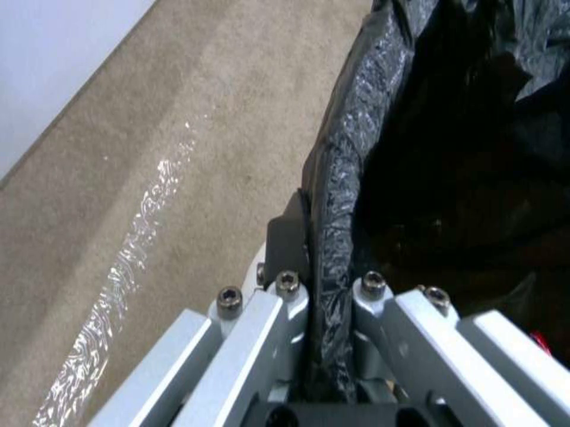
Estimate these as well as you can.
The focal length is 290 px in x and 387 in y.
Looking through the camera, point 235,234 is about 556 millimeters away.
The scene depth at point 309,100 is 776 millimeters.
The picture puts point 183,214 at a depth of 534 millimeters.
The z-distance from the camera to point 151,329 is 446 millimeters.
Point 90,358 appears at a camera distance of 405 millimeters.
From the look of it, point 76,298 is 427 millimeters from the camera.
